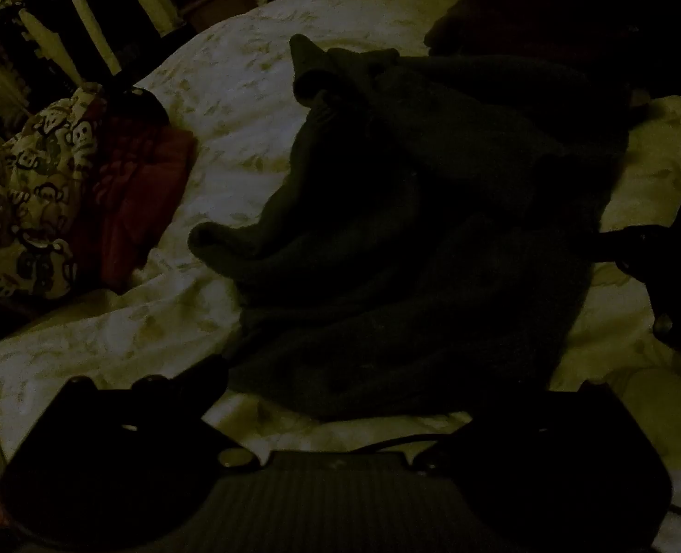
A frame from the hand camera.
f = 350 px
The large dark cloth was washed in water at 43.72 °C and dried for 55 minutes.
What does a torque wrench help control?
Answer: How tightly a fastener is turned
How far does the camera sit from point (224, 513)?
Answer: 4.5 centimetres or so.
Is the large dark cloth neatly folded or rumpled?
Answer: It is lying rumpled.
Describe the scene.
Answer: A dimly lit view shows a large dark cloth lying on pale, patterned bedding. A red cloth and a light one with cartoon-like figures are at the left. Black gripper parts fill the bottom edge.
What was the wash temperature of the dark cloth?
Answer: 43.72 °C
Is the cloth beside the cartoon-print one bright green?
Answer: No, it's red.
